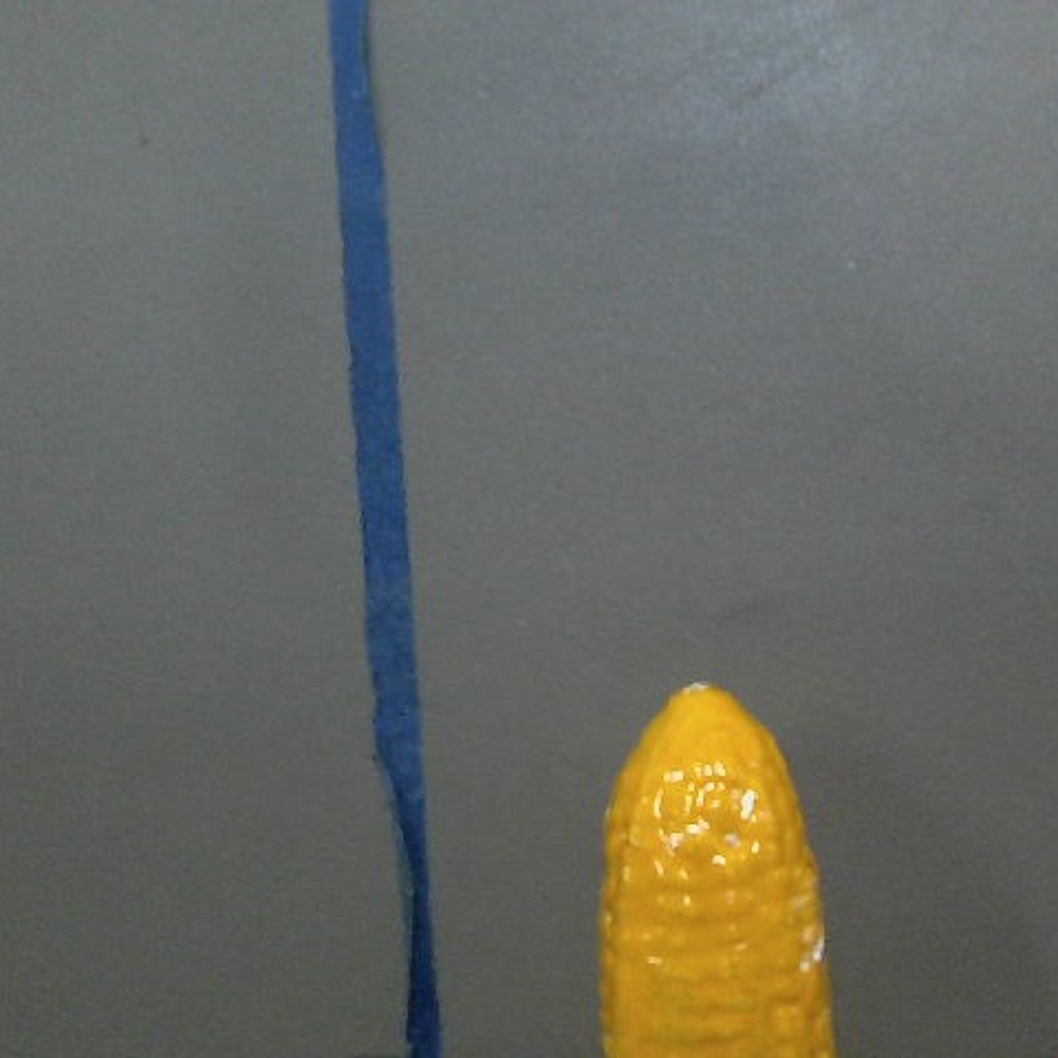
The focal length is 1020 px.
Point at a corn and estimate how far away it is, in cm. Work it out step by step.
Pixel: (710, 904)
Endpoints: (608, 875), (817, 870)
Size in pixels = √((817 - 608)² + (875 - 870)²) = 209 px
Real size ≈ 3.4 cm
Depth = focal length × real size / size in pixels = 1020 × 3.4 / 209 = 16.6 cm
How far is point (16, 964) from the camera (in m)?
0.21
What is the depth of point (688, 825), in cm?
16.2
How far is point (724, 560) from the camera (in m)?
0.20
